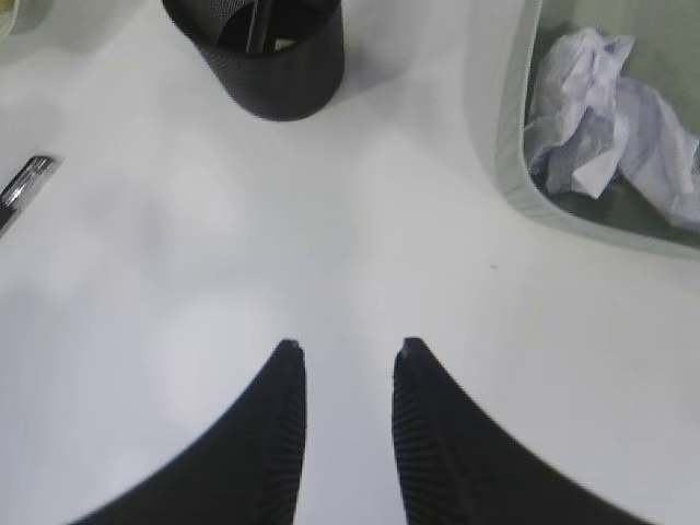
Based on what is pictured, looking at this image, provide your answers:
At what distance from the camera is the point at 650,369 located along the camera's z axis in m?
0.318

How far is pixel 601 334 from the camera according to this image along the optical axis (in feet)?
1.051

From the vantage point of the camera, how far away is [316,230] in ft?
1.087

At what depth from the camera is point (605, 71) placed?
23.4 cm

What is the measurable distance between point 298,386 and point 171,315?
252mm

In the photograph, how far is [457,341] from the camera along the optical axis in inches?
12.73

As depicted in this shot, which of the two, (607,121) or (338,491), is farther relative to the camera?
(338,491)

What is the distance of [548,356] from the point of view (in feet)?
1.052

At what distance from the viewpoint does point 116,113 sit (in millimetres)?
341

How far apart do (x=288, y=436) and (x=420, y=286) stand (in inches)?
9.47

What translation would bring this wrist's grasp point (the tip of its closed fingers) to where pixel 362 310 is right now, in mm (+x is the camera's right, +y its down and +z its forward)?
(7, 16, 206)

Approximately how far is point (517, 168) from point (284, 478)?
19.6 cm

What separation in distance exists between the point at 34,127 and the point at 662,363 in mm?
409

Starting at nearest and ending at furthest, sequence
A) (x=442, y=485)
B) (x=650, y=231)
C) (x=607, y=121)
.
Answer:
(x=442, y=485)
(x=607, y=121)
(x=650, y=231)

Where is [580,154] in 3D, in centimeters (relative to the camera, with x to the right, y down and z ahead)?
(10.8, -4.1, 25.5)

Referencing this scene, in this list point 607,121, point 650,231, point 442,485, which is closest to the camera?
point 442,485

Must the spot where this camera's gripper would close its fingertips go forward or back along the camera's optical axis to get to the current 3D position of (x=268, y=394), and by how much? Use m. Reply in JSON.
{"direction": "back", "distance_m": 0.029}

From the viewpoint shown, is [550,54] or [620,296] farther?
[620,296]

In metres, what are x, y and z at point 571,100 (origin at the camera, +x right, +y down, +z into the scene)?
(0.100, -0.065, 0.247)

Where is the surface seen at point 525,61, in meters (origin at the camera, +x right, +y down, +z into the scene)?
(0.081, -0.084, 0.253)

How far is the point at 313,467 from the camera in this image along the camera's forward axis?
0.323 meters

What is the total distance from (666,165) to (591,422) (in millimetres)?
153

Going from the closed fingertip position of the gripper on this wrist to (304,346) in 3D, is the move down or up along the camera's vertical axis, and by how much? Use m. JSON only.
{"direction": "down", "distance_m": 0.038}

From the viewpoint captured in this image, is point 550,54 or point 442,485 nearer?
point 442,485

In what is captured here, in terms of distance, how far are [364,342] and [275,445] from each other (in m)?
0.248

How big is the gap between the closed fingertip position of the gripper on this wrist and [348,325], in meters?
0.207

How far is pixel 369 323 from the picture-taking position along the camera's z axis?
12.85 inches
